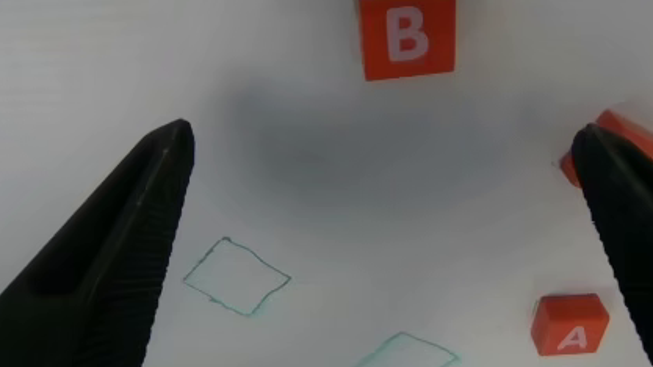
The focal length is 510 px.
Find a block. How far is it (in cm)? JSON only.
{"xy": [406, 7], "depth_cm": 15.2}
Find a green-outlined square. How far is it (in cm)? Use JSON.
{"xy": [232, 276], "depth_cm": 23.7}
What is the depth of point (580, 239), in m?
0.236
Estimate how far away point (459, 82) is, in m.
0.188
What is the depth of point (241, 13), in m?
0.169
